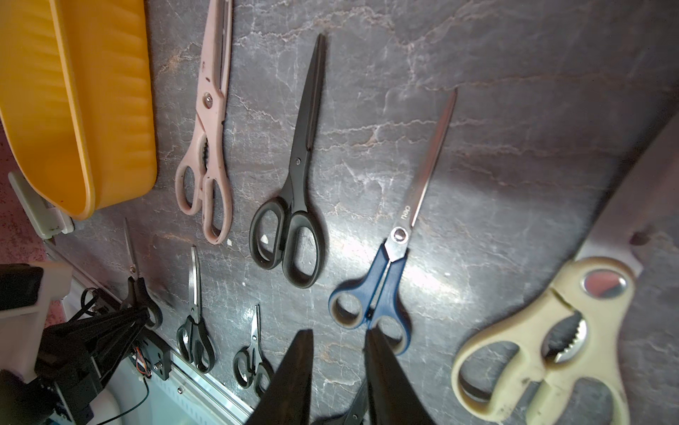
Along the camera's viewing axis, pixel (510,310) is 5.7 inches out.
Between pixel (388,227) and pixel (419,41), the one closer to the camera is pixel (419,41).
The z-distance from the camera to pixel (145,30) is 8.3 inches.
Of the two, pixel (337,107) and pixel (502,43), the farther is pixel (337,107).
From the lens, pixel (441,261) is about 6.1 inches away.
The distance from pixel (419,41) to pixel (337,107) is 2.3 inches.
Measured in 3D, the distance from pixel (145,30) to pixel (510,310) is 13.8 inches.
